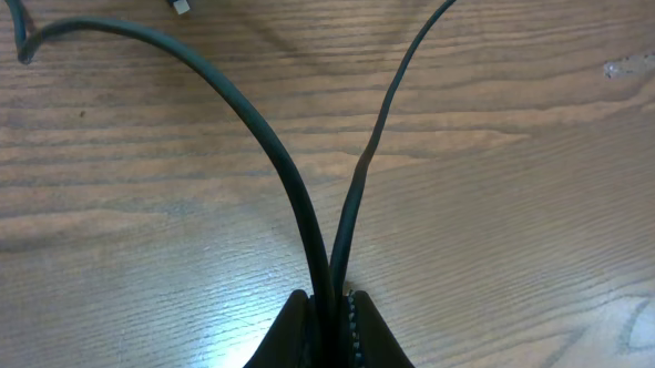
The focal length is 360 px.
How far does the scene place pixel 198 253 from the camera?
230mm

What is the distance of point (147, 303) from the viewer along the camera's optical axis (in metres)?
0.221

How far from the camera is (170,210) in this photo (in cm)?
22.5

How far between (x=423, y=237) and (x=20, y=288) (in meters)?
0.258

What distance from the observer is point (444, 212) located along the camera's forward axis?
280 millimetres

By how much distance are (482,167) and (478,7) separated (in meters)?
0.131

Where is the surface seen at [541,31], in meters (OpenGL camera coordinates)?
(0.185, 0.132, -0.307)

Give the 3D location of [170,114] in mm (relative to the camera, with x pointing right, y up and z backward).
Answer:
(-98, 43, -225)

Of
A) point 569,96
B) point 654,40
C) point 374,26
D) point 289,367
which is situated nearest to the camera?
point 289,367

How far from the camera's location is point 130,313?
219 mm

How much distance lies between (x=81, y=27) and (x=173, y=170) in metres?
0.097

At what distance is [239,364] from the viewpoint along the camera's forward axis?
23.7 centimetres

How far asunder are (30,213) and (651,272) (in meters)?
0.510

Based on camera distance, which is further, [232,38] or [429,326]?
[429,326]

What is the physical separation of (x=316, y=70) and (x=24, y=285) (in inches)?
8.60

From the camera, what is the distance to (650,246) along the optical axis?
1.130 feet

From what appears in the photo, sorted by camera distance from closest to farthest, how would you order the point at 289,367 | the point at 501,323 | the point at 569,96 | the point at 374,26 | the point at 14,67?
the point at 289,367
the point at 14,67
the point at 374,26
the point at 501,323
the point at 569,96

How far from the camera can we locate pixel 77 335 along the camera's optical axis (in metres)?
0.211

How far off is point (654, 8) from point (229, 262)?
1.500 ft

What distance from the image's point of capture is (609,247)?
1.081 ft

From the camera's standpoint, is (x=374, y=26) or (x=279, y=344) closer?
(x=279, y=344)

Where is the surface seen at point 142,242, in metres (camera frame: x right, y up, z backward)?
(-0.113, -0.036, -0.221)

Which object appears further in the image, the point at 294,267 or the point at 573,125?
the point at 573,125
